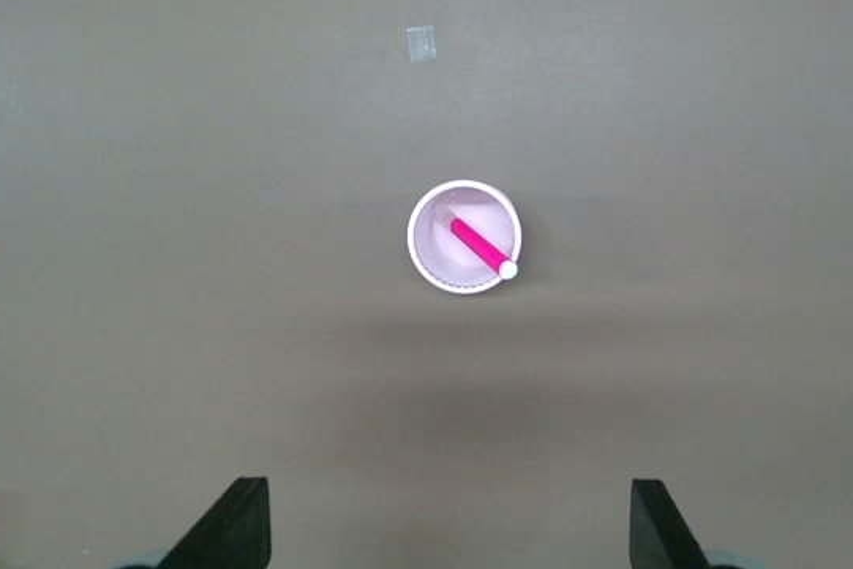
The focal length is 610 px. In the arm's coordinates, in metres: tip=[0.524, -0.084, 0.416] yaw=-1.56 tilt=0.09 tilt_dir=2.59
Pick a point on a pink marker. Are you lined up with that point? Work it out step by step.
Pink marker: at (492, 256)
Going straight down, the gripper lands at: (501, 260)
Gap right in the image ≈ -0.008 m
Gap up in the image ≈ 0.003 m
Image right, in the arm's axes = (cos(yaw), sin(yaw)) = (cos(-1.56), sin(-1.56)) = (0.011, -1.000)
Image up, in the arm's axes = (-sin(yaw), cos(yaw)) = (1.000, 0.011)
Move = gap right × image right + gap up × image up = -0.008 × (0.011, -1.000) + 0.003 × (1.000, 0.011) = (0.003, 0.008) m
Target = tip + move = (0.524, -0.084) + (0.003, 0.008) = (0.527, -0.076) m
Length of the move = √(0.003² + 0.008²) = 0.009 m
Lined up (within 0.02 m)? 0.009 < 0.02, so yes
